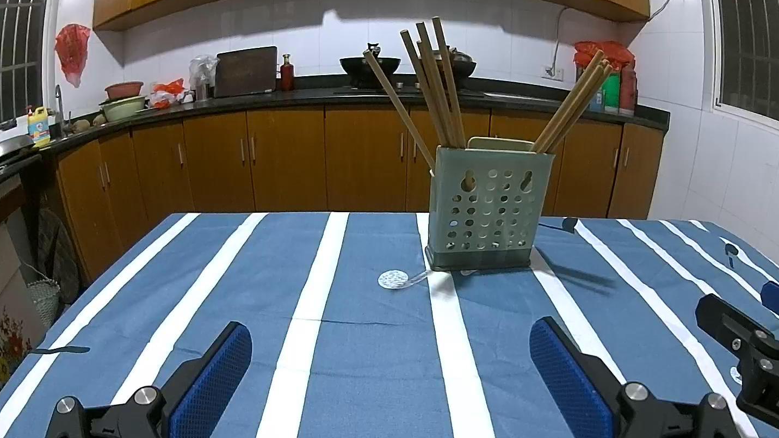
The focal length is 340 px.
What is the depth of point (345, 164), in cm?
153.7
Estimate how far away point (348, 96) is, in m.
1.42
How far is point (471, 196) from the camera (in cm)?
35.1
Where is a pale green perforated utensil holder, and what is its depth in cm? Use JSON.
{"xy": [484, 224], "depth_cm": 36.7}
